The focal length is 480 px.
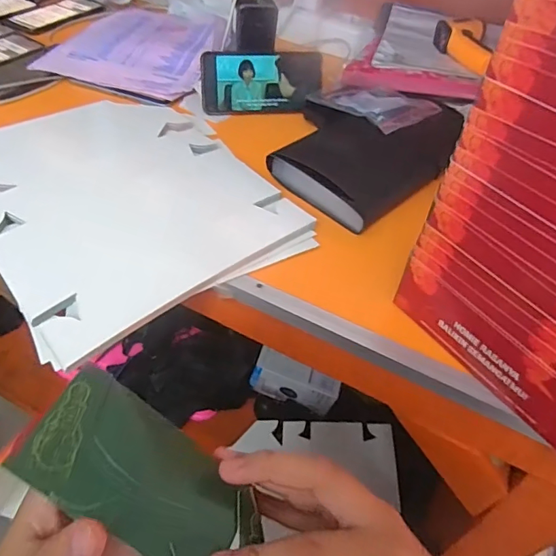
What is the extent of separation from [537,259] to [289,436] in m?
0.825

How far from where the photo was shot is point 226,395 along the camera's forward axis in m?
1.086

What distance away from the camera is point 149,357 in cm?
109.2

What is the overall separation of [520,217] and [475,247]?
4.2 centimetres

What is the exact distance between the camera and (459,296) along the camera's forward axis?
38.2cm

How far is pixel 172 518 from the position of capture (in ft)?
0.736

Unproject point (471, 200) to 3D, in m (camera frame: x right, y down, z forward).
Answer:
(0.135, -0.055, 0.344)

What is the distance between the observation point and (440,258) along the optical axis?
0.384m

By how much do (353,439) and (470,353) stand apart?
69.1 centimetres

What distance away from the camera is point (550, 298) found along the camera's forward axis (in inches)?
12.72

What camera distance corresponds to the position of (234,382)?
1.089 meters

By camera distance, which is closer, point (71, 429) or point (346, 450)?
point (71, 429)

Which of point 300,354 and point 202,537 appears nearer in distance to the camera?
point 202,537

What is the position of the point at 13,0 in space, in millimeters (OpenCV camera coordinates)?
(-494, -518, 844)

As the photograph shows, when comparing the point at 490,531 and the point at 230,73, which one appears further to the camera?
the point at 230,73

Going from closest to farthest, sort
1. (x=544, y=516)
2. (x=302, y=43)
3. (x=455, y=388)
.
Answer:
(x=455, y=388)
(x=544, y=516)
(x=302, y=43)

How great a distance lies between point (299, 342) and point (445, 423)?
145 millimetres

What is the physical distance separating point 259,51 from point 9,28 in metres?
0.462

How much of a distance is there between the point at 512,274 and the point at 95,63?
2.121 ft

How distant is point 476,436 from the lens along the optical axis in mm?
429

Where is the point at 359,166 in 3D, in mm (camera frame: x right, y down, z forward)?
(148, -206, 884)

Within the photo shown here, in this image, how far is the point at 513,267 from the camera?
1.105 ft

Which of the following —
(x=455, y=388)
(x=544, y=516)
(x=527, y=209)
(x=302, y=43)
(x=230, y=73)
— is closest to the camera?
(x=527, y=209)
